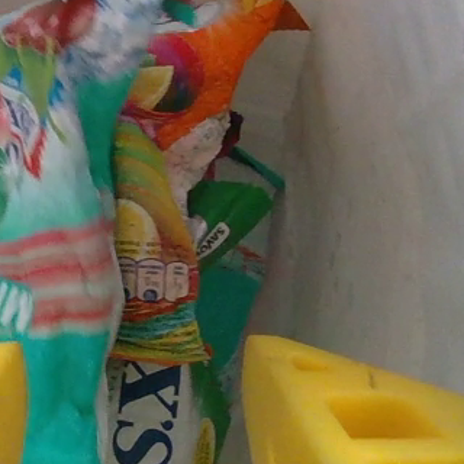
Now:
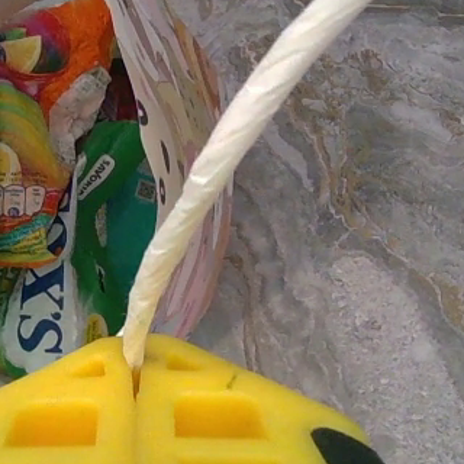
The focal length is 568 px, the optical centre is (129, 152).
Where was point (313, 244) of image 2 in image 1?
hidden
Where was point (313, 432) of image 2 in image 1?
on the gripper
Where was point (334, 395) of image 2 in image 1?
out of view
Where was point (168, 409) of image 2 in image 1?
on the gripper
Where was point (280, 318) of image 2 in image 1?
hidden
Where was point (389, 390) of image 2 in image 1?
out of view
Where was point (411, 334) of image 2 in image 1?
out of view
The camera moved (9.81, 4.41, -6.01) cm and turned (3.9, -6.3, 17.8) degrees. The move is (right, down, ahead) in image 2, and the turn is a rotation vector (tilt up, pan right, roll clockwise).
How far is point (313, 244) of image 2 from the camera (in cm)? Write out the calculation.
Same point in image 1: hidden, so can't triangulate
Depth ≈ 34.6 cm
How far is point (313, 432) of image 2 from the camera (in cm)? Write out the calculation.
Same point in image 1: it moves with the camera, so can't triangulate
Depth ≈ 6.2 cm
